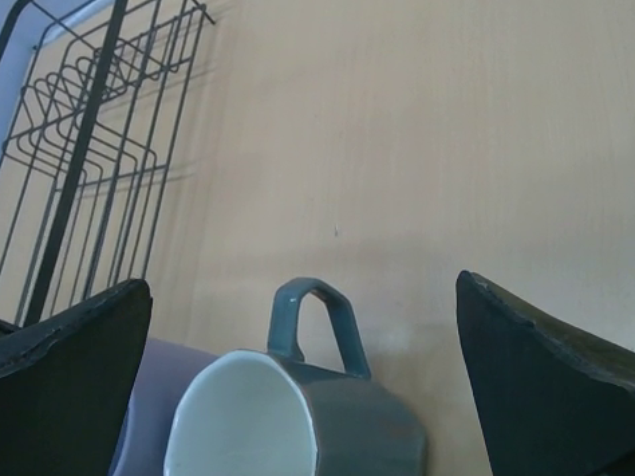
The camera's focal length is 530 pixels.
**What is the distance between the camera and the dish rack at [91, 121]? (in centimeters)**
37.5

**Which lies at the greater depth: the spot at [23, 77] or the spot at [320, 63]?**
spot at [23, 77]

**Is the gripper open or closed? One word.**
Open

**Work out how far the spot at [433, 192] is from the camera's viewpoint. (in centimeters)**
31.4

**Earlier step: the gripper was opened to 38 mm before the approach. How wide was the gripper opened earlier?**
38 mm

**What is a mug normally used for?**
Holding drinks

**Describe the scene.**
A grey-blue mug with a pale interior lies on its side on a light wooden surface, next to a purplish object that is partly cut off. A dark wire rack stands at the upper left. Two dark gripper fingers reach in from the lower left and right.

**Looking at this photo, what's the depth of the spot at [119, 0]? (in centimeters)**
40.0

